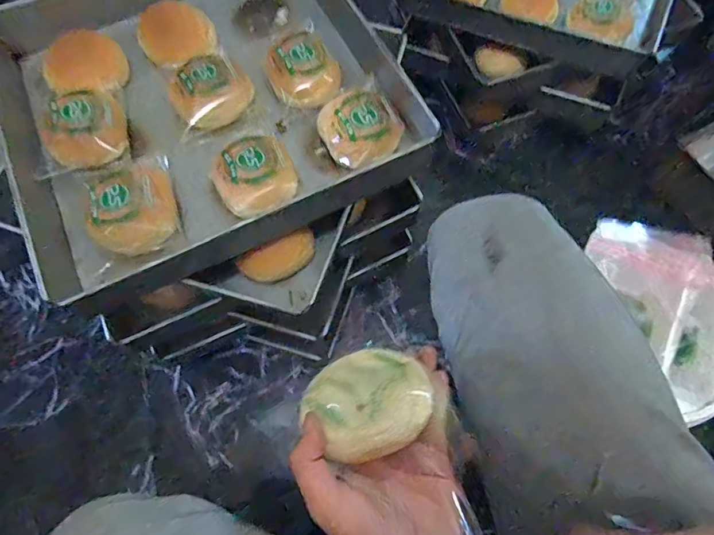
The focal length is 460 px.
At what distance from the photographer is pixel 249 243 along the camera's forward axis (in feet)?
1.742

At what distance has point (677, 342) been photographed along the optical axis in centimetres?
58.4

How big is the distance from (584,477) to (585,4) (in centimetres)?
71.9

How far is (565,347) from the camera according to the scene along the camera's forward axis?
39.7cm

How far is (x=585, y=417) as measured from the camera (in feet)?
1.251

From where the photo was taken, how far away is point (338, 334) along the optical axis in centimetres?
71.8

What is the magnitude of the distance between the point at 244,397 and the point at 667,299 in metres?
0.641

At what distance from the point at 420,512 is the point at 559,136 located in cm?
77.5

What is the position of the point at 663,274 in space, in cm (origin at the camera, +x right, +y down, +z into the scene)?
(41.5, 0.9, 61.9)

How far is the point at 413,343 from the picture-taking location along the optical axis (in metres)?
0.784

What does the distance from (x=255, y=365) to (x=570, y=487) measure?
529 mm

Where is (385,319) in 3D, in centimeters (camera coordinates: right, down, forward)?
(4.9, 8.9, 78.4)

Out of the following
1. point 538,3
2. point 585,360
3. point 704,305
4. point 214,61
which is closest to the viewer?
point 585,360

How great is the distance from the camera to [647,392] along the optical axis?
0.378 meters

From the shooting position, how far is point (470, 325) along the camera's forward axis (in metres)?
0.426

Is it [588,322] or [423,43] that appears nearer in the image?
[588,322]

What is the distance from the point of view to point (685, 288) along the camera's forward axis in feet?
2.000

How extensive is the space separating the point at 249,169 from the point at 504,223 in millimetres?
264

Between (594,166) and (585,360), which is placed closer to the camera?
(585,360)

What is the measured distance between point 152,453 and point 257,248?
1.421 feet

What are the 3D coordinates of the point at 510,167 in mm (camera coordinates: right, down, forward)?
(311, -203, 924)

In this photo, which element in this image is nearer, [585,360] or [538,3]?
[585,360]

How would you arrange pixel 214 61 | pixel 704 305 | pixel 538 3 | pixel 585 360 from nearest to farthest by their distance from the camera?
pixel 585 360 → pixel 214 61 → pixel 704 305 → pixel 538 3
